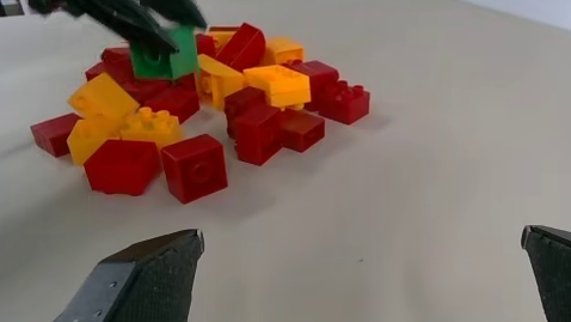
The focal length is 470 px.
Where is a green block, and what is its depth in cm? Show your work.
Pixel: (149, 66)
Edges: (132, 68), (196, 47)
Size in the image = √((196 − 132)² + (68 − 47)²) = 67 px
True size ≈ 4.8 cm
Depth = focal length × true size / size in the image = 470 × 4.8 / 67 = 33.7 cm
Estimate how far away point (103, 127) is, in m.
0.291
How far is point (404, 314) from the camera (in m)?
0.212
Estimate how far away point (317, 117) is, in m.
0.347
